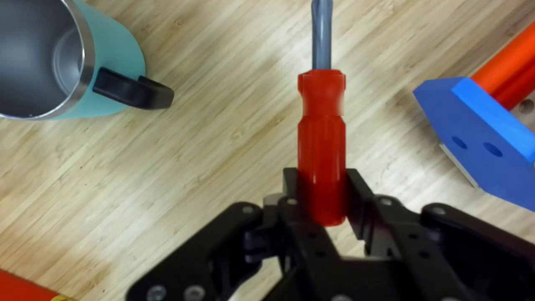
[request] If you sort the metal shaft and the mug by negative x ascending, which is at index 0, the metal shaft or the mug?
[reply] the metal shaft
[request] Hauling the metal shaft over to the handle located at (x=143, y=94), which side of the metal shaft is the trailing side, right or left?
[reply] right
[request] If the mug had to be moved to sit on the centre marker, should it go left or right?
[reply] right
